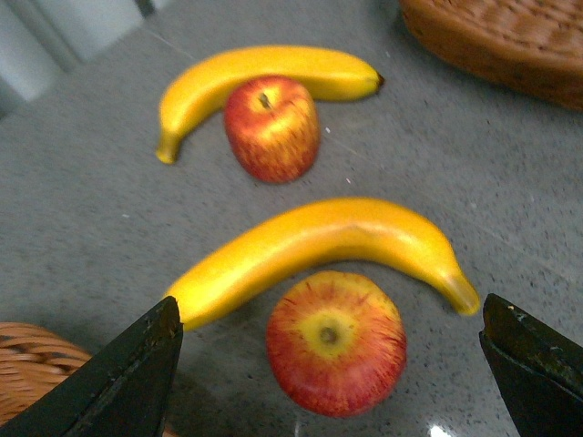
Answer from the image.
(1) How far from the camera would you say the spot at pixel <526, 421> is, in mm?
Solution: 82 mm
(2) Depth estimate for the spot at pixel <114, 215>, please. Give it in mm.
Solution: 292 mm
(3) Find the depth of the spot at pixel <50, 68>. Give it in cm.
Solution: 38.3 cm
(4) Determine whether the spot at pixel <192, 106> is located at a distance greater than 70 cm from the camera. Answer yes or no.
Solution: No
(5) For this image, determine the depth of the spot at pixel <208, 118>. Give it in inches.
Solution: 12.9 in
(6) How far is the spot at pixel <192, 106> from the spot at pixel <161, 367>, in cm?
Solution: 25.8 cm
